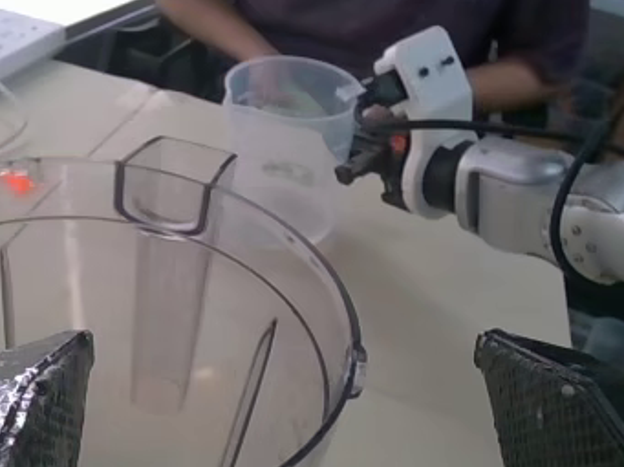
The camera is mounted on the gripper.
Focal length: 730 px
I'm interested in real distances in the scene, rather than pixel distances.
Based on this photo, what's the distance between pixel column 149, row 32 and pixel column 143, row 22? 46 mm or so.
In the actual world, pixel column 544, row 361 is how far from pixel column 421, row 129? The distance is about 393 mm.
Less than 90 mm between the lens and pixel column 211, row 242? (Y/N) N
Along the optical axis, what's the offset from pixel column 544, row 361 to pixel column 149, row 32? Something like 983 mm.
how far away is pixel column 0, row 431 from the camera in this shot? I'd estimate 66 mm.
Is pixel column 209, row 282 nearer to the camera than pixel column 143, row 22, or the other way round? Going with pixel column 209, row 282.
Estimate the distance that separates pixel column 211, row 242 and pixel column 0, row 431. 154 mm or so.
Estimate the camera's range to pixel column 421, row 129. Depth: 469 mm.
